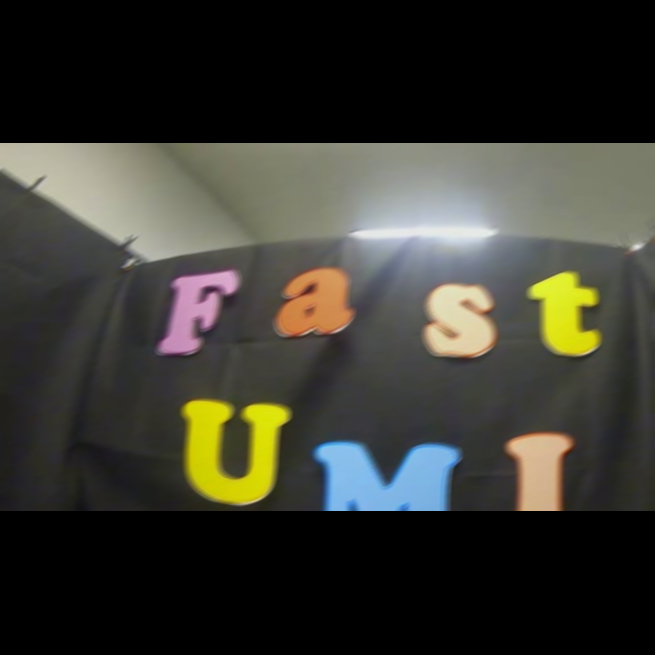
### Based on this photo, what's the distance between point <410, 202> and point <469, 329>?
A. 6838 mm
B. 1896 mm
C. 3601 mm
B

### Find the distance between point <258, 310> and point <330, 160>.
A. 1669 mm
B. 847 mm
A

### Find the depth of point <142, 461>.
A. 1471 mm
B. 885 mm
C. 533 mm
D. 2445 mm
B

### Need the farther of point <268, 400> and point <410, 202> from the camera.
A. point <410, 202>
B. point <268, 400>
A

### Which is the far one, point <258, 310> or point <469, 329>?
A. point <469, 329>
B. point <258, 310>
B

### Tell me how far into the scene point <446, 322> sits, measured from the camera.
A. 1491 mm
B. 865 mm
B

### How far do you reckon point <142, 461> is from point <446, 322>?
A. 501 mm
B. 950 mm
B

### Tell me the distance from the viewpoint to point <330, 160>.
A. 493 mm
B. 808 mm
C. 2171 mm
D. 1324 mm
C

